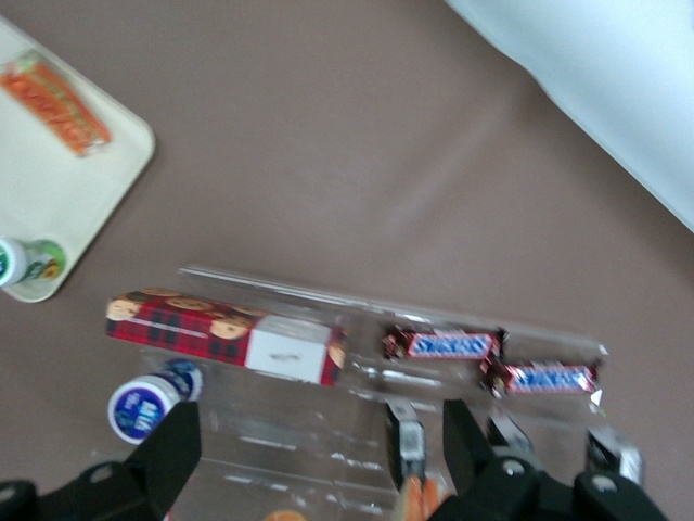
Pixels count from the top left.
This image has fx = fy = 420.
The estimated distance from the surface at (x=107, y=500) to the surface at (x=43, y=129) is fifty-eight centimetres.
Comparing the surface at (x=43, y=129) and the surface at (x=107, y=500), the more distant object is the surface at (x=43, y=129).
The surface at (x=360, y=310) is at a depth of fifty-one centimetres.
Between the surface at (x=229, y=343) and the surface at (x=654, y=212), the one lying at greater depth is the surface at (x=654, y=212).
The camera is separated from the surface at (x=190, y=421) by thirteen centimetres.
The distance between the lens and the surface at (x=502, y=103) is fifty-one centimetres.
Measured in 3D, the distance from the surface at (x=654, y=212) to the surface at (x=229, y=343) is fifty-three centimetres.
